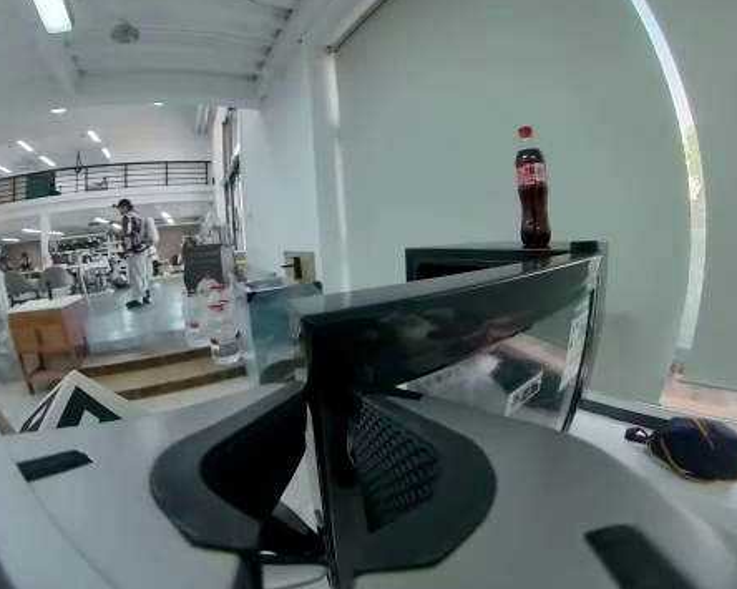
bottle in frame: yes
